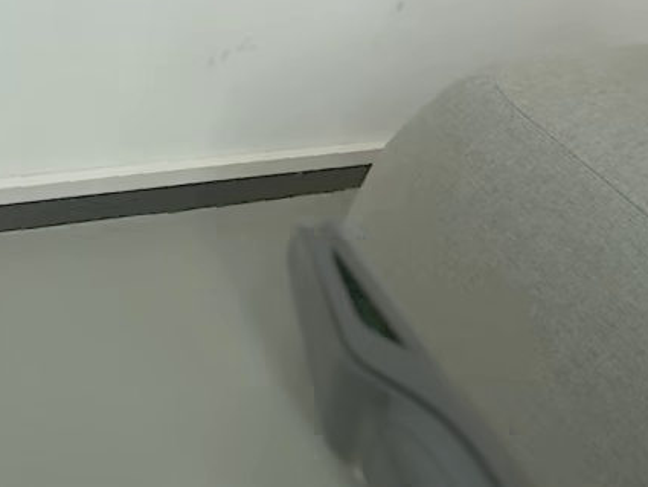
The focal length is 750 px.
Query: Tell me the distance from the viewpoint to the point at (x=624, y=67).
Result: about 61.1cm
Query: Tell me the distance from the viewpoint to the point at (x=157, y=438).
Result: about 64.5cm
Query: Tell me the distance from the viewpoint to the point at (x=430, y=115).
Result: about 62.0cm
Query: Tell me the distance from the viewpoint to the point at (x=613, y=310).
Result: about 50.6cm
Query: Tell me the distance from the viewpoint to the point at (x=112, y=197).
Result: about 79.8cm
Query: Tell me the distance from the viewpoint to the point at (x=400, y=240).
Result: about 63.2cm
